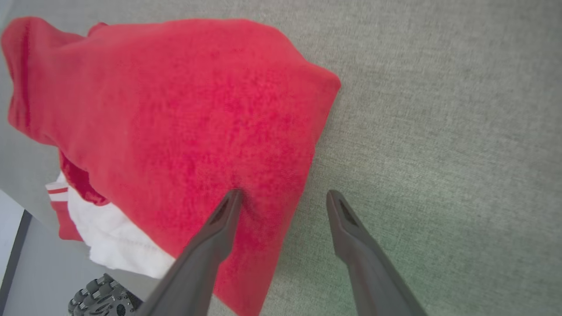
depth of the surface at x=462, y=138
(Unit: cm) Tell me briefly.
From the lens, the surface at x=462, y=138 is about 11.7 centimetres away.
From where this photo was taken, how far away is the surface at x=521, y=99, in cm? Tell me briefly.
The surface at x=521, y=99 sits 11.3 centimetres from the camera.
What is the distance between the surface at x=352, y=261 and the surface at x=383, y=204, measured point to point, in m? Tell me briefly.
The surface at x=352, y=261 and the surface at x=383, y=204 are 0.060 metres apart.
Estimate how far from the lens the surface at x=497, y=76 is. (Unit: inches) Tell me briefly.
In this image, the depth of the surface at x=497, y=76 is roughly 4.6 inches.
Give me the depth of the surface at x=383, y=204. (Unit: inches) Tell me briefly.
The depth of the surface at x=383, y=204 is 4.9 inches.
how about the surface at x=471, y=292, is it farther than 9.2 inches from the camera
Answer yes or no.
no
